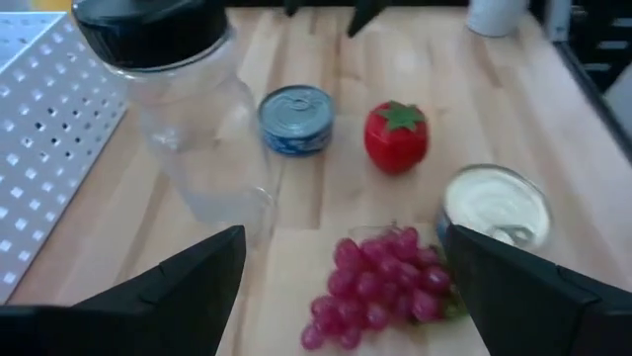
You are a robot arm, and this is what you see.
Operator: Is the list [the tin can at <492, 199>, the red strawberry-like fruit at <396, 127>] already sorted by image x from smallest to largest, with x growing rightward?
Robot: No
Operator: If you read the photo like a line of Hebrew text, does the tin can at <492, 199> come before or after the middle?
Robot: Before
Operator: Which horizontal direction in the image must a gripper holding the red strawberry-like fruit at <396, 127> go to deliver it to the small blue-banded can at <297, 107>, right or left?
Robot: Left
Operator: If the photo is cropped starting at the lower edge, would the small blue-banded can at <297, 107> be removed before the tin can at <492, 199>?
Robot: No
